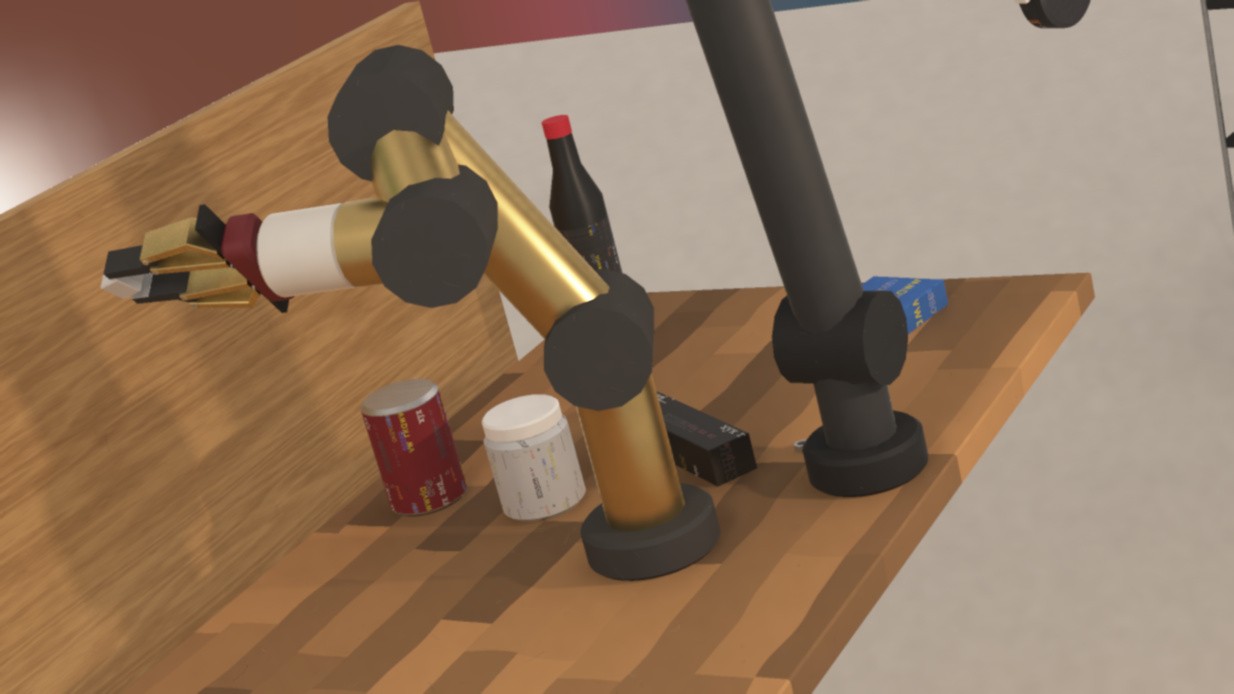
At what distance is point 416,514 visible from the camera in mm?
1904

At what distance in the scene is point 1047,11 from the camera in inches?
80.63

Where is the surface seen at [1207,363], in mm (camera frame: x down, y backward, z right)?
(29, -3579, 1021)

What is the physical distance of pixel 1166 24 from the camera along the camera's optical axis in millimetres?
5675

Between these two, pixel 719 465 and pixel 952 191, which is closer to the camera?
pixel 719 465

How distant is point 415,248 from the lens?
1515mm

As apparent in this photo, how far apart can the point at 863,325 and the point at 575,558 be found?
31.5cm

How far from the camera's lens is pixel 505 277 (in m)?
1.61

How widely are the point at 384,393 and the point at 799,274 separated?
17.64 inches

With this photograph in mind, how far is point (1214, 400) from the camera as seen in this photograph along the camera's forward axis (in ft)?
11.29

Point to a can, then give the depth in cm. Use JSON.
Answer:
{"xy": [414, 447], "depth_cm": 188.1}

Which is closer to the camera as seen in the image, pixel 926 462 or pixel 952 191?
pixel 926 462

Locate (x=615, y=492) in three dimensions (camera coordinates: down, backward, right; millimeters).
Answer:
(118, -1679, -1)

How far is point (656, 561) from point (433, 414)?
0.31 metres

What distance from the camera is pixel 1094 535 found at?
311.1 centimetres

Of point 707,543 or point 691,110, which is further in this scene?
point 691,110

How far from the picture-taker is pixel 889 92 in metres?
5.71

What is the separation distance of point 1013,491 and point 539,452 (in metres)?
1.66
